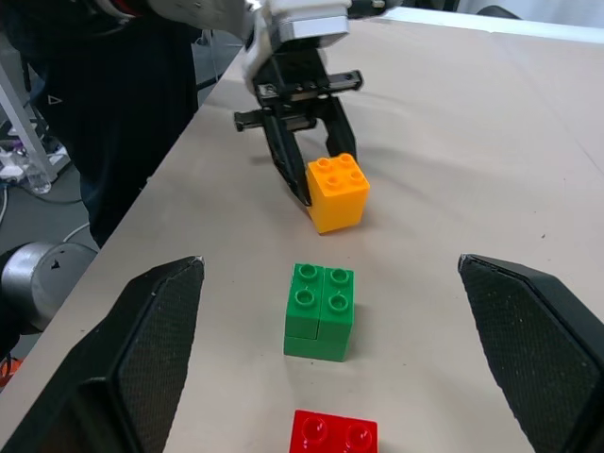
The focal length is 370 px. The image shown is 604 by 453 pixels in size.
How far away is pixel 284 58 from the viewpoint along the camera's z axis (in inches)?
9.83

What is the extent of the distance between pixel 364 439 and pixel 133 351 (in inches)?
3.99

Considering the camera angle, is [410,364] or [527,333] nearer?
[527,333]

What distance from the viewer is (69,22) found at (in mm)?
315

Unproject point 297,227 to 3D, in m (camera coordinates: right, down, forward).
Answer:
(0.000, 0.001, 0.252)

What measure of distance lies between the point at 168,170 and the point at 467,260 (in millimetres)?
249

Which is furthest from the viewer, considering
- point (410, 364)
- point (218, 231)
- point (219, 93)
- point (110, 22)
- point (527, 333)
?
point (219, 93)

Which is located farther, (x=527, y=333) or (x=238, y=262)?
(x=238, y=262)

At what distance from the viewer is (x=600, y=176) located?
0.325 m

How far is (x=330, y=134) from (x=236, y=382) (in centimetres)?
18.4

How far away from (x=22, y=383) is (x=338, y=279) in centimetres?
15.5

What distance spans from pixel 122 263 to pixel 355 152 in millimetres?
174

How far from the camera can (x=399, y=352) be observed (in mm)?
193

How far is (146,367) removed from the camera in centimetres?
6.5

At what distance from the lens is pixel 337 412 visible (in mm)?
170

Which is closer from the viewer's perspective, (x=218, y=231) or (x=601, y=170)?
(x=218, y=231)

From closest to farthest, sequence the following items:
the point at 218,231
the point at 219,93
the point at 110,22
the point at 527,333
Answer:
the point at 527,333, the point at 218,231, the point at 110,22, the point at 219,93

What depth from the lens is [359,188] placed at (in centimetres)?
22.8

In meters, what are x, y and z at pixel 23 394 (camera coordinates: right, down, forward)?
(-0.124, 0.076, 0.166)

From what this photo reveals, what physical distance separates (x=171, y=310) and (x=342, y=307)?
4.14 inches

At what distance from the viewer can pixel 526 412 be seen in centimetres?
7.4

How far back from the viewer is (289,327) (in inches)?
6.73

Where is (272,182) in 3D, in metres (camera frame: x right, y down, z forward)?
(-0.019, -0.033, 0.287)
